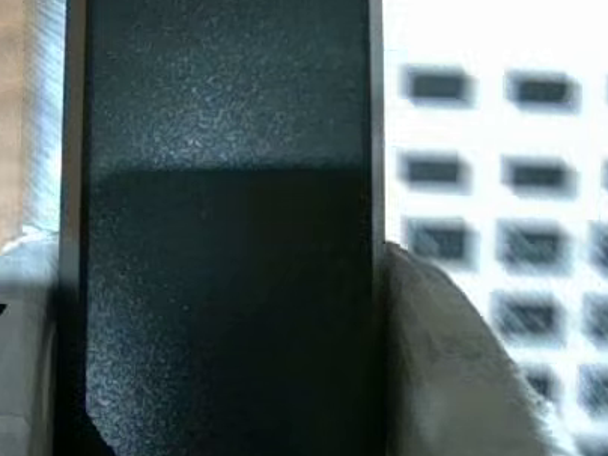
Distance of the phone handset at pixel (224, 258) from the lens?
5 in.
The keys at pixel (541, 244) vs the spot at pixel (97, 252), which is nearer the lens?
The spot at pixel (97, 252).
Tell me how far into the scene the spot at pixel (482, 72) sits, measured from the camera.
9 in.
Estimate the distance that separates the phone handset at pixel (224, 258) and the keys at pixel (541, 244).
5 in.
Camera distance of the spot at pixel (289, 110)?
5 in.
What's the distance to the spot at pixel (107, 36) from the camera position?
5 in.
Need the farther of the spot at pixel (453, 130) and the spot at pixel (161, 72) from the camera.
The spot at pixel (453, 130).
Please tell me the depth of the spot at pixel (200, 360) as seen from the camera.
5 in.
